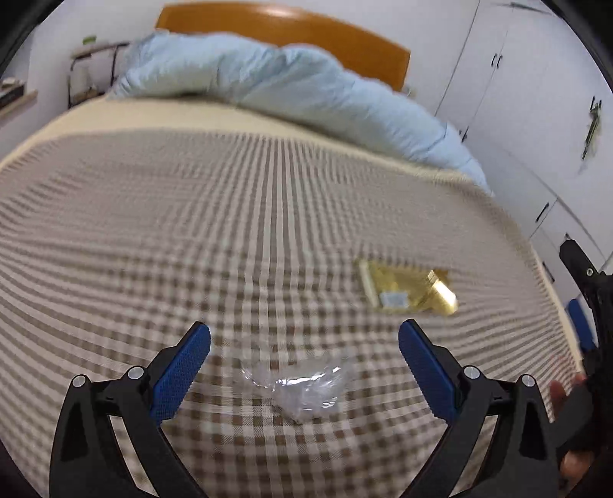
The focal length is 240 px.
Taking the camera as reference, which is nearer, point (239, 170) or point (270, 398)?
point (270, 398)

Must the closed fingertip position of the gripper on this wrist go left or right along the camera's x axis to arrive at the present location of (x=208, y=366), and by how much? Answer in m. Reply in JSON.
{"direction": "left", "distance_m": 0.059}

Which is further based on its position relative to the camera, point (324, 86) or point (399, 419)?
point (324, 86)

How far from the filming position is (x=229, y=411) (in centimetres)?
11.3

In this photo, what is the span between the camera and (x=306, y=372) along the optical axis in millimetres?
143

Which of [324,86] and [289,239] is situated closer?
[289,239]

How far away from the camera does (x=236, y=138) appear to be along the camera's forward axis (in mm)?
382

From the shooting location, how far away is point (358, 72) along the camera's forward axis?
1185 millimetres

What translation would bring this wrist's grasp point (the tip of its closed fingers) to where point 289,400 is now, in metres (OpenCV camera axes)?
(-0.009, 0.054, -0.003)

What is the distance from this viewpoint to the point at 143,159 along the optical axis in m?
0.267

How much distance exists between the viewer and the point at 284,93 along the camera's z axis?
476 mm

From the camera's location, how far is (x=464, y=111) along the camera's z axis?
3.833ft

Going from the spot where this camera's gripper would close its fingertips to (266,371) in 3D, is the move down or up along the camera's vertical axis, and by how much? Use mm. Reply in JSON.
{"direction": "down", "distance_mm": 38}

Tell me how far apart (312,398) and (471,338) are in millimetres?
194

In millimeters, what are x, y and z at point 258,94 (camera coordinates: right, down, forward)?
(-117, -429, 507)

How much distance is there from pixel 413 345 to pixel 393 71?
5.953ft

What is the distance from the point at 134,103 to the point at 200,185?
0.655 metres

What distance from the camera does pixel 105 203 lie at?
0.190m

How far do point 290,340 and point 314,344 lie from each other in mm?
18

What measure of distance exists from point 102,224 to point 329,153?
0.406 meters

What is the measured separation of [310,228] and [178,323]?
0.529ft

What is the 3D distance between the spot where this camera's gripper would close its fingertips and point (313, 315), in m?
0.047

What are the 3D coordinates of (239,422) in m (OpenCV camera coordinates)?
(-0.037, 0.096, 0.110)

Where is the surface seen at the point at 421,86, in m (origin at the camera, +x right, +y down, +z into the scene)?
(0.917, -1.332, 1.303)

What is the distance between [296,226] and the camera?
0.244m

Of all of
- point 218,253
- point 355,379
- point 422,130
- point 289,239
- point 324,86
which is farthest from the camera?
point 422,130

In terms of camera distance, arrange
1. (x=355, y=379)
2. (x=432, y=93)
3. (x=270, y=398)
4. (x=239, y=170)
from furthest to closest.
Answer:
1. (x=432, y=93)
2. (x=239, y=170)
3. (x=355, y=379)
4. (x=270, y=398)
